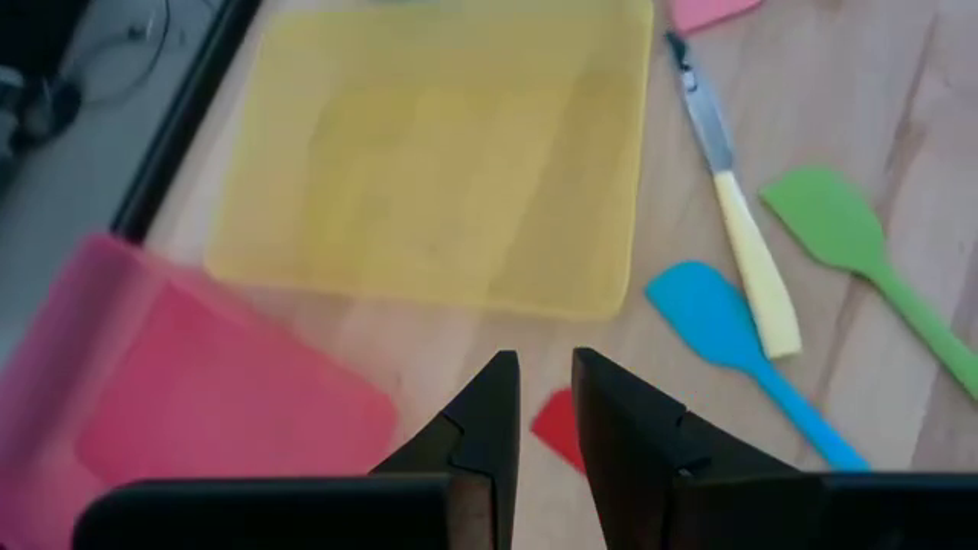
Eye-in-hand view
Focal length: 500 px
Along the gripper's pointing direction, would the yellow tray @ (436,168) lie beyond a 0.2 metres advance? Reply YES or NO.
YES.
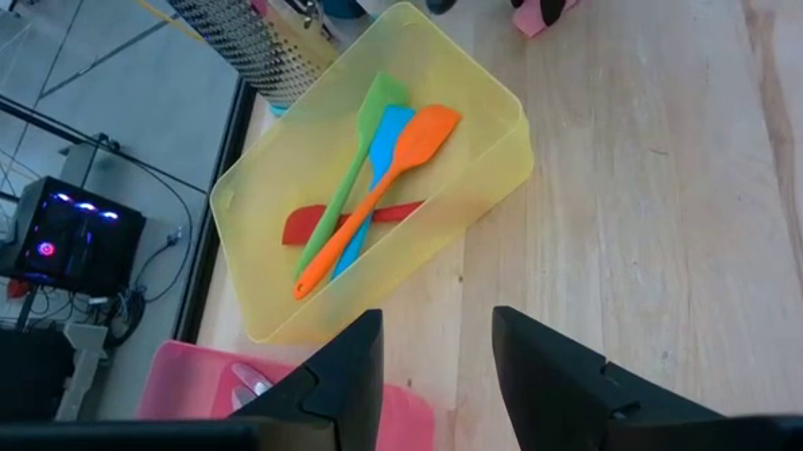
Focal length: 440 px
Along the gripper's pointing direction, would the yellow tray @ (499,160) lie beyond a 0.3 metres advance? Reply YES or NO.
NO.
